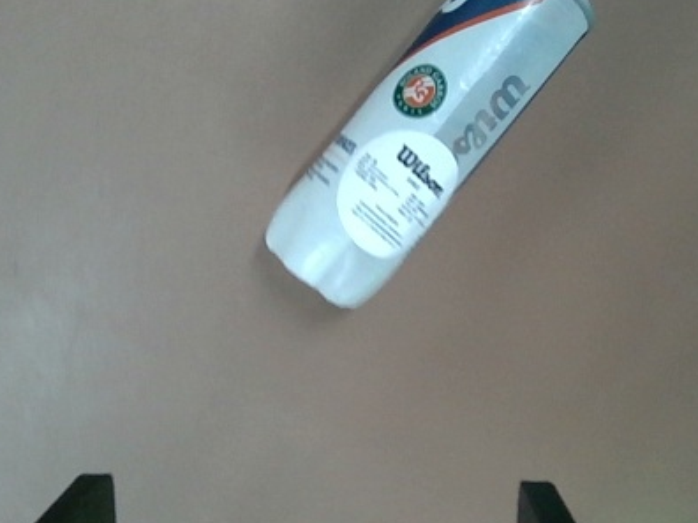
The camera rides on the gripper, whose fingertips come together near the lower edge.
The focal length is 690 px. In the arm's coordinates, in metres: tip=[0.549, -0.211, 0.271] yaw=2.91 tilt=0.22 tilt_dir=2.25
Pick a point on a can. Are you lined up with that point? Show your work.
Can: at (372, 194)
Going straight down, the gripper lands at: (266, 262)
Error right in the picture ≈ 0.055 m
Error up in the picture ≈ 0.050 m
Picture right, in the arm's axes = (cos(yaw), sin(yaw)) = (cos(2.91), sin(2.91)) = (-0.973, 0.230)
Picture up, in the arm's axes = (-sin(yaw), cos(yaw)) = (-0.230, -0.973)
Move = error right · picture right + error up · picture up = 0.055 · (-0.973, 0.230) + 0.050 · (-0.230, -0.973) = (-0.065, -0.036) m
Goal = tip + move = (0.549, -0.211) + (-0.065, -0.036) = (0.484, -0.247) m
Length of the move = √((-0.065)² + (-0.036)²) = 0.074 m
Lined up (within 0.02 m)? 0.074 ≥ 0.02, so no
